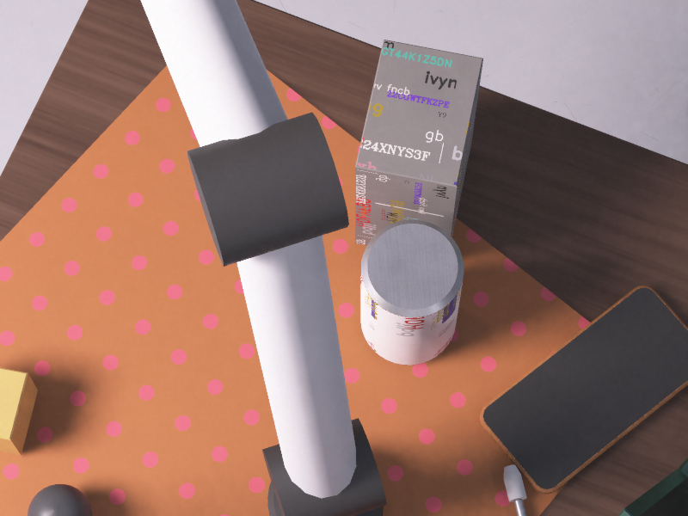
Measured from the camera, the surface at [372, 125] is 1.3 metres away.
Judging by eye, the can seen at [410, 291] is 1.3 metres from the camera.
The box seen at [415, 138] lies at roughly 1.3 metres from the camera.
